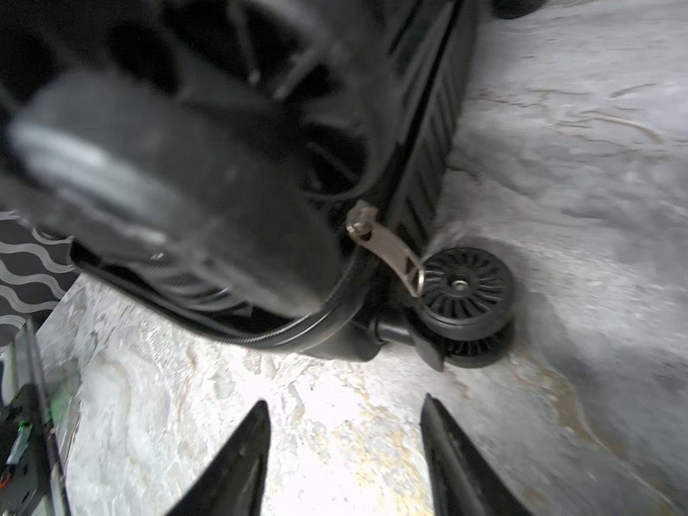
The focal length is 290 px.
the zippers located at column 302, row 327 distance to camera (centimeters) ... 13.9
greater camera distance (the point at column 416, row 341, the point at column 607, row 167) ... point at column 607, row 167
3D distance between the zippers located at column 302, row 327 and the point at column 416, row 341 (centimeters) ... 6.4
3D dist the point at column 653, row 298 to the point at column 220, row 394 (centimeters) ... 30.5
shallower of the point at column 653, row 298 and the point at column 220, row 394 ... point at column 653, row 298
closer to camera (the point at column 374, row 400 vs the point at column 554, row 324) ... point at column 554, row 324
